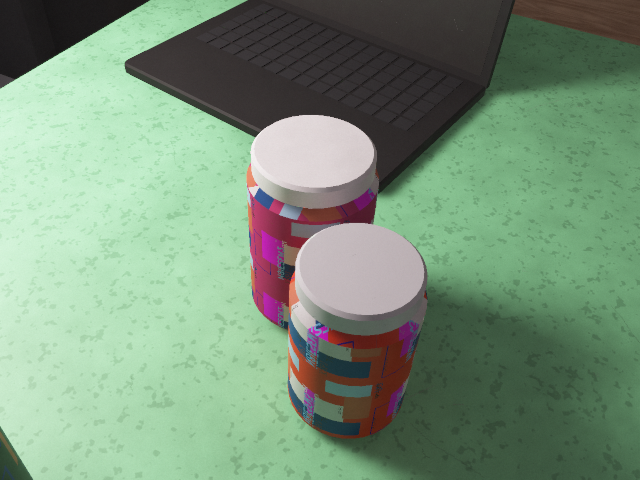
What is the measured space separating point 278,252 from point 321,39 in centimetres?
38.9

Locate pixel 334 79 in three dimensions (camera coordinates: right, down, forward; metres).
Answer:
(0.014, -0.159, 0.632)

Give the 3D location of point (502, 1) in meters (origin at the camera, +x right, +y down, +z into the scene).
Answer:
(0.168, -0.220, 0.588)

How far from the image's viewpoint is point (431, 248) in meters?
0.489

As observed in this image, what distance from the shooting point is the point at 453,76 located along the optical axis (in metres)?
0.649

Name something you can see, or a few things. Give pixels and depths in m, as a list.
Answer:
- jar [303,197]: 0.341 m

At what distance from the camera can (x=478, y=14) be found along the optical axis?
0.606 m

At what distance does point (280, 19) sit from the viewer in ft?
2.364

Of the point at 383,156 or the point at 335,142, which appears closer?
the point at 335,142

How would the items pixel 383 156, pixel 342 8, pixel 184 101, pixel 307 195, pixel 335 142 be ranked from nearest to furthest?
pixel 307 195 → pixel 335 142 → pixel 383 156 → pixel 184 101 → pixel 342 8

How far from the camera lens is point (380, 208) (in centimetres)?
51.9

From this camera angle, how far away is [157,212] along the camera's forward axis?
1.653 ft

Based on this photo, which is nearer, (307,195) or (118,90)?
(307,195)

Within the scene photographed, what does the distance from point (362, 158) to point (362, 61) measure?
0.333m

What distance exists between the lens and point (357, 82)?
63.0 cm

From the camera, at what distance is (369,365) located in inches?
12.43

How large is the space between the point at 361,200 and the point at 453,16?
0.346 metres

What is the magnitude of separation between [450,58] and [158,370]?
43.0cm
